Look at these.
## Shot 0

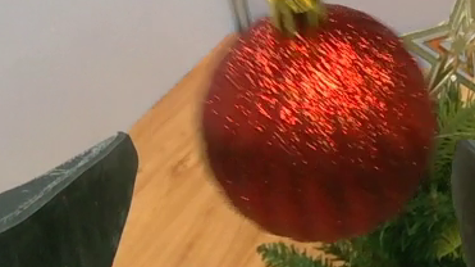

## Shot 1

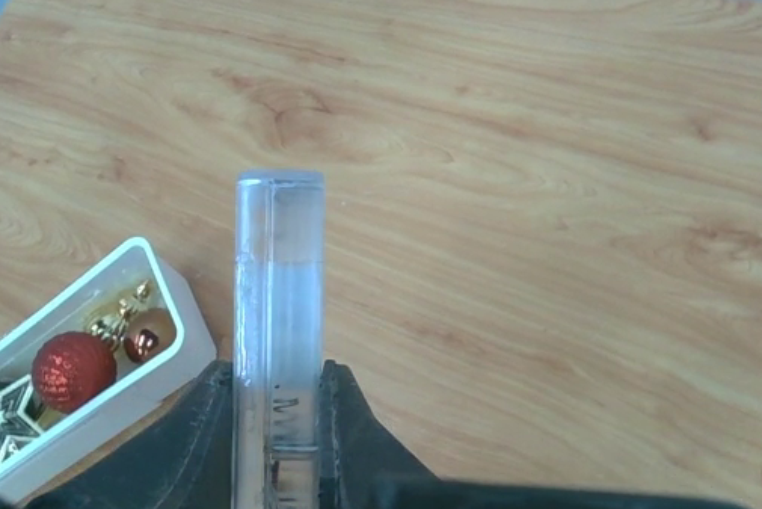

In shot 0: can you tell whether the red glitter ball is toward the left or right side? right
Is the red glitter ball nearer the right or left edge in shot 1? left
